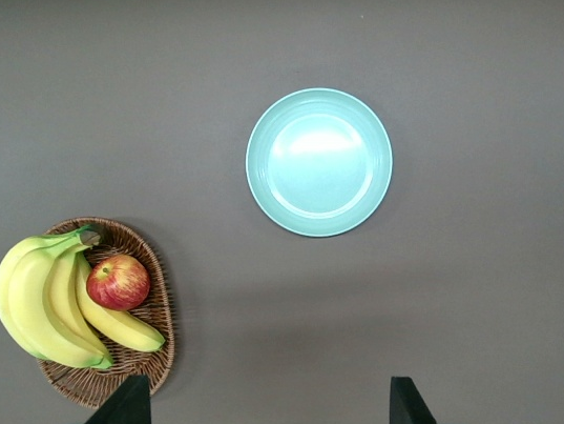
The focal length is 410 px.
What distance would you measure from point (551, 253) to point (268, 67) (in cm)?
47.6

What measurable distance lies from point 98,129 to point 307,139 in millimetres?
299

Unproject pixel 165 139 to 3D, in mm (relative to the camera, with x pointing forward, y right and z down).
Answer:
(588, -165, -102)

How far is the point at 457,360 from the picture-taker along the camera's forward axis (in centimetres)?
57.0

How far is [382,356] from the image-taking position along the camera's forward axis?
1.894 ft

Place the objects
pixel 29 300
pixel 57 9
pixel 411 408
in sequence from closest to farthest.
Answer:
pixel 411 408 → pixel 29 300 → pixel 57 9

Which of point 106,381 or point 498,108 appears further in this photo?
point 106,381

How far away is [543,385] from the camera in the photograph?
0.562 m

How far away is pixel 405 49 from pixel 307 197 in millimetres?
242

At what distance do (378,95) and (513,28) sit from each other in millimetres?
200

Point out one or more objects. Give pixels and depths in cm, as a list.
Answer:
- pale green plate (318, 160): 56.9 cm
- brown wicker basket (158, 322): 58.4 cm

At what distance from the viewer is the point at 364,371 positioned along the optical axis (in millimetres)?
580

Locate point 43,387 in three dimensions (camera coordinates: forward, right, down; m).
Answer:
(0.618, -0.363, 0.268)

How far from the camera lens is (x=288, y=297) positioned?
58.5 centimetres

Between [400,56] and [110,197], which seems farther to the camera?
[110,197]

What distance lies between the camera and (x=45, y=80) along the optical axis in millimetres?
597

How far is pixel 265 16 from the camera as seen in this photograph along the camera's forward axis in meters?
0.571

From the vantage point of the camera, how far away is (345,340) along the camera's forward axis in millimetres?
581
